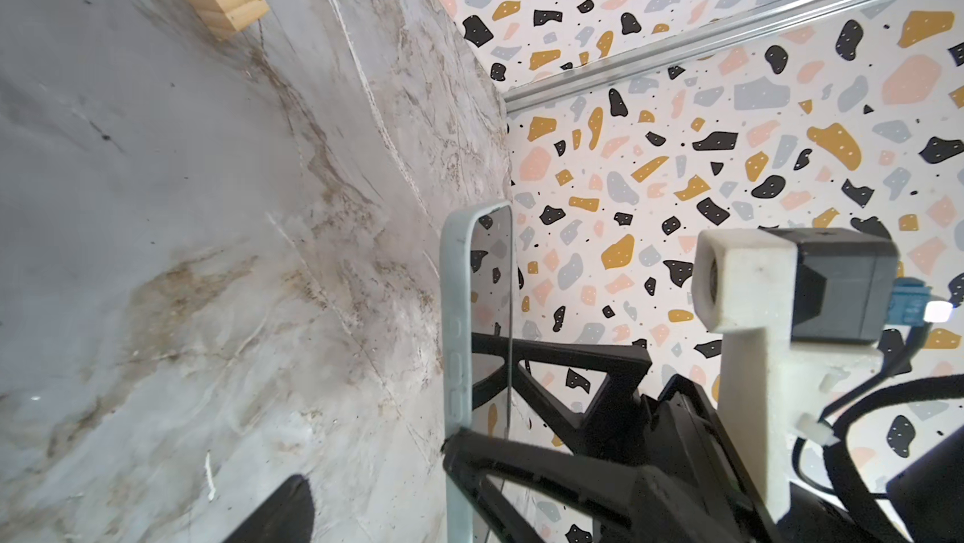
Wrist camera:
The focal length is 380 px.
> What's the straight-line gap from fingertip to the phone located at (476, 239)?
7.3cm from the fingertips.
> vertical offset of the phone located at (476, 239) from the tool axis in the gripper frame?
Move 4.0cm up.
